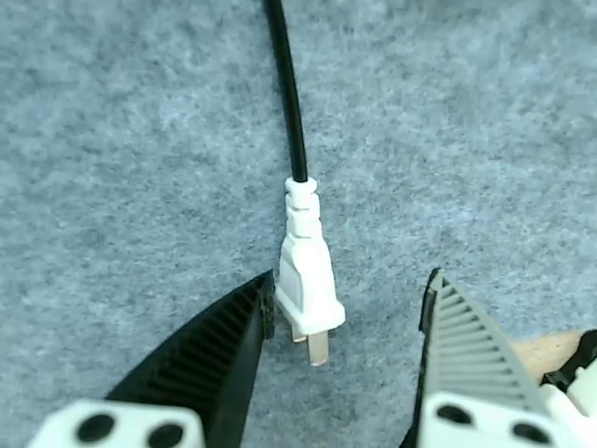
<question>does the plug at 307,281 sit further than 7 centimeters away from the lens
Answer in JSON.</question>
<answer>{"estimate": true}</answer>
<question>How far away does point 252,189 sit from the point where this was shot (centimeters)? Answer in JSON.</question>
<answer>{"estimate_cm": 11.1}</answer>
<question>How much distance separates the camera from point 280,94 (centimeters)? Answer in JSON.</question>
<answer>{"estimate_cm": 10.0}</answer>
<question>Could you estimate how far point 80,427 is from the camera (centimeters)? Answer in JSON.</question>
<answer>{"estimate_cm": 7.0}</answer>
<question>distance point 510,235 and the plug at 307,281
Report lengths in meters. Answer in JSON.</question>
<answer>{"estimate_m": 0.067}</answer>
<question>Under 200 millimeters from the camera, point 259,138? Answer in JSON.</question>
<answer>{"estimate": true}</answer>
